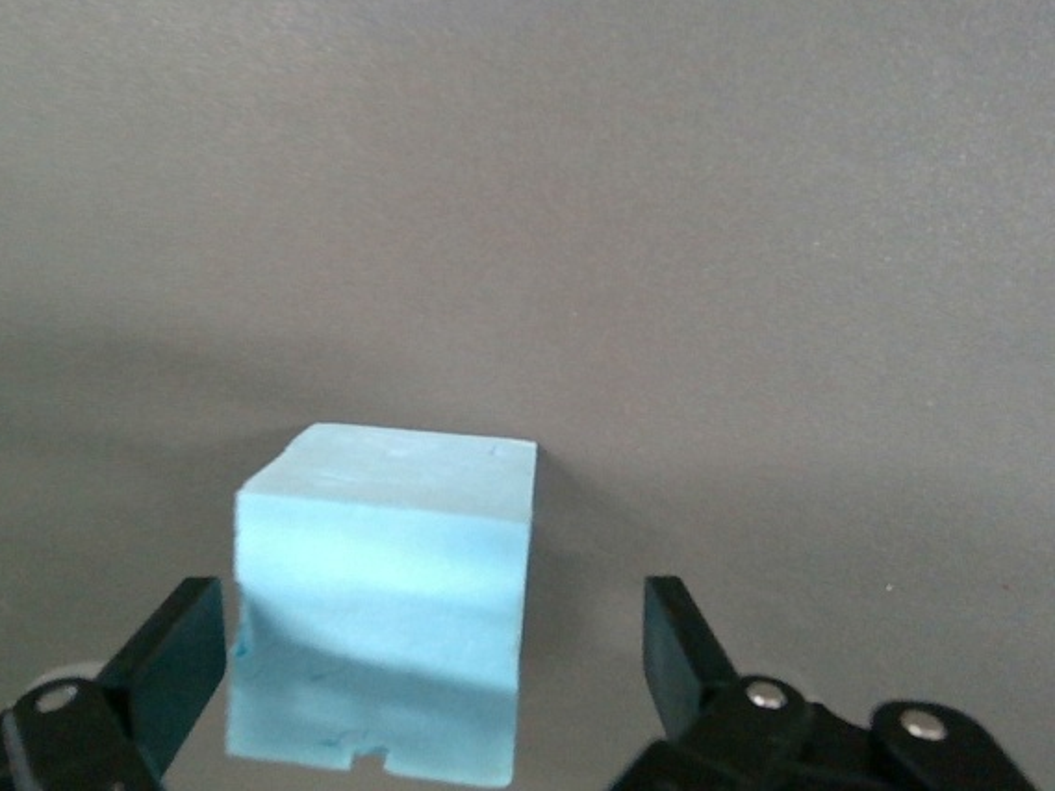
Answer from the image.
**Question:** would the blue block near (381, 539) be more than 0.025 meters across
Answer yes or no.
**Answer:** yes

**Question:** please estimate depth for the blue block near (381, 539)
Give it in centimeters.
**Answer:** 13.5 centimeters

